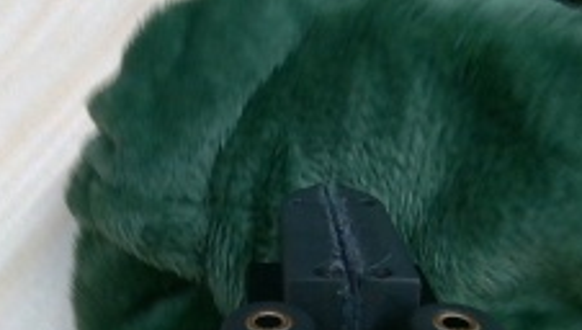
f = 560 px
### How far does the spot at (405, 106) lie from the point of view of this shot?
11.6 cm

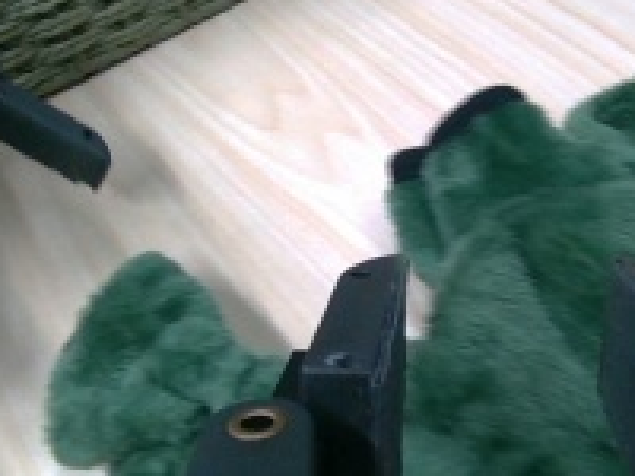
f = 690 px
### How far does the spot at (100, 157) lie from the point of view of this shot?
24.4 cm

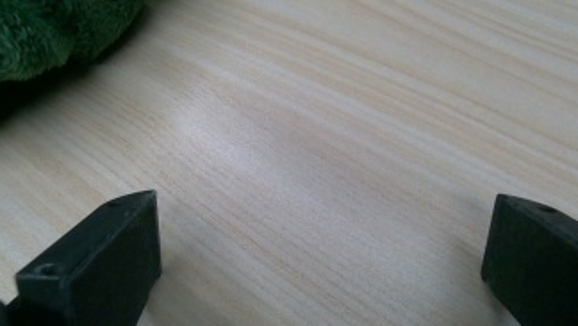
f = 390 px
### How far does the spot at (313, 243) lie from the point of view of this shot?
10.4 cm

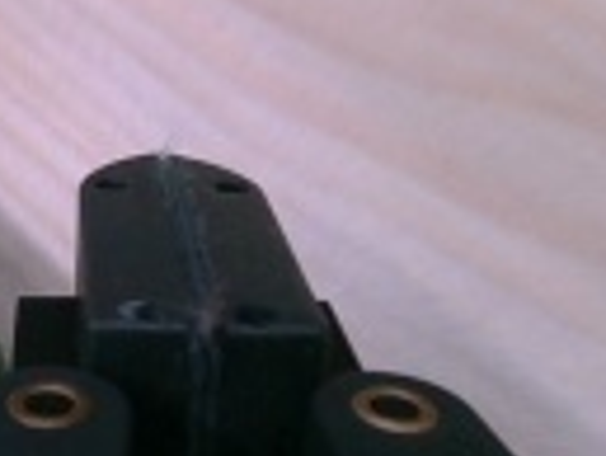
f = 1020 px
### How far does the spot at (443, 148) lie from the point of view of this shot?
17.2 cm

